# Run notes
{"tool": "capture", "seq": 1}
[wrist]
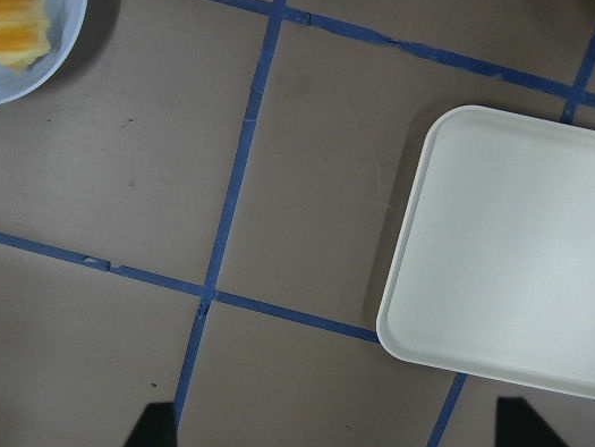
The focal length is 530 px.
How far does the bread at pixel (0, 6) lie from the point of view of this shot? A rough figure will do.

Approximately 361 millimetres.

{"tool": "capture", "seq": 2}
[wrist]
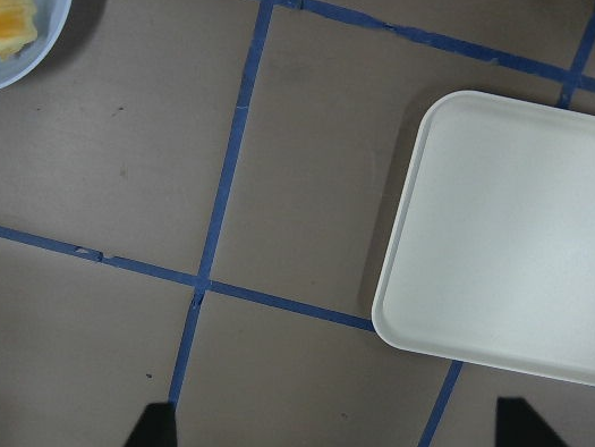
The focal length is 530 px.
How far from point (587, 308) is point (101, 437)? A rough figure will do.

Around 458 millimetres, point to point.

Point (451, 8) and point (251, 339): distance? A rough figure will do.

315 millimetres or so.

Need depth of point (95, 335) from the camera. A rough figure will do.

Roughly 473 millimetres from the viewpoint.

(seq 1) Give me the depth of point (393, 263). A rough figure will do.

Looks like 438 millimetres.

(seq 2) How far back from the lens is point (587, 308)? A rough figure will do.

Its depth is about 451 millimetres.

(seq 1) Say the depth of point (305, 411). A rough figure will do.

I'd say 487 millimetres.

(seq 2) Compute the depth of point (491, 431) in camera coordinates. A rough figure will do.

About 490 millimetres from the camera.

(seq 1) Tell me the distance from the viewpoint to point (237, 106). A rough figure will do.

About 416 millimetres.

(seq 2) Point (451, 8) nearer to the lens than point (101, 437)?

yes

